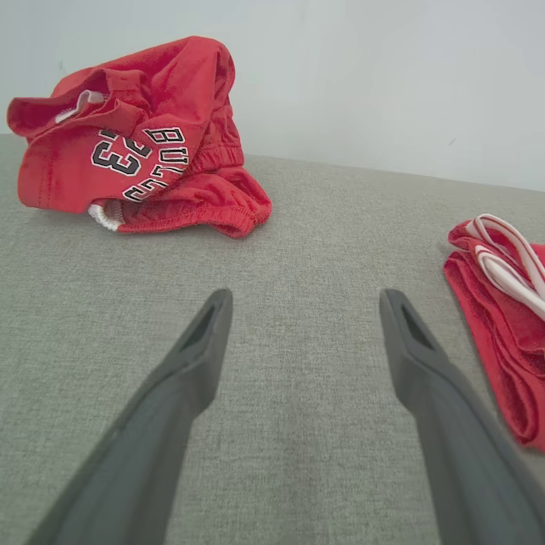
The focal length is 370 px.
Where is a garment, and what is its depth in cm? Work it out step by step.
Pixel: (132, 157)
Edge pixels: (18, 190), (237, 131)
Size in pixels = sqrt((237 - 18)^2 + (190 - 131)^2) = 227 px
True size: about 14.6 cm
Depth = focal length * true size / size in pixels = 370 * 14.6 / 227 = 23.8 cm
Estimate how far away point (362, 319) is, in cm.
21.0
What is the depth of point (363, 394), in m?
0.176
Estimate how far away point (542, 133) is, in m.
0.580
